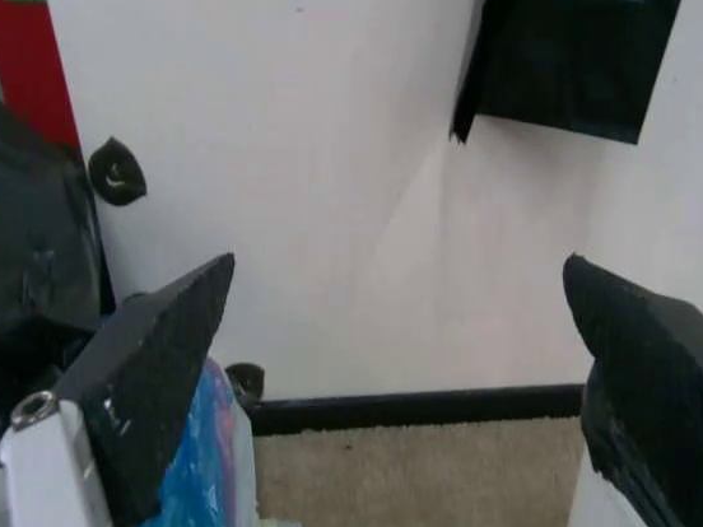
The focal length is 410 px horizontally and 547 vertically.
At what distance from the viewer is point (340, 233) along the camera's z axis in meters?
0.583

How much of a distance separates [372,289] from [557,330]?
322 millimetres

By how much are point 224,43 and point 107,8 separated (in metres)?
0.126

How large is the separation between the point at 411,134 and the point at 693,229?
468 millimetres

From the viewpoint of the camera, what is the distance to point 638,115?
0.477 m

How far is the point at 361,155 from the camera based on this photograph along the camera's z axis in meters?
0.545

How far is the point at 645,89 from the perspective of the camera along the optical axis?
0.467 m

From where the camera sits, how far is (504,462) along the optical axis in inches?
26.07

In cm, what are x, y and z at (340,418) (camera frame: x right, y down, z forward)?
(-1.7, 19.6, 69.5)

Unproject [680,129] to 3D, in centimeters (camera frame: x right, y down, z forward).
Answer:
(46.2, -14.1, 55.6)

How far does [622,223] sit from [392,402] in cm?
41.8

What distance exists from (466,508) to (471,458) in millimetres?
77

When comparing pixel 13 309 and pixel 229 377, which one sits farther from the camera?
pixel 229 377

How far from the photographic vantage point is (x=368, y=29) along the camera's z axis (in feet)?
1.605

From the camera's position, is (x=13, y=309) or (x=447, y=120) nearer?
(x=13, y=309)

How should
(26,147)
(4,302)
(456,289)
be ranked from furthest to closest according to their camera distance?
(456,289) → (26,147) → (4,302)

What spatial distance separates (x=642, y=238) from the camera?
2.033 feet

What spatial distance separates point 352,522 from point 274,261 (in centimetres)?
30.2

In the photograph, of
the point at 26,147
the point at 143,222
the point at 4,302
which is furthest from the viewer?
the point at 143,222

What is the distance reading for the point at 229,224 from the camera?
1.858 feet

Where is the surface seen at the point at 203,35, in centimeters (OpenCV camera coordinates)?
(-17.0, -19.7, 48.0)

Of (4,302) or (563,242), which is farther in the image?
(563,242)

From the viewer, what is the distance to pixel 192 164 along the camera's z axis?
1.748 feet
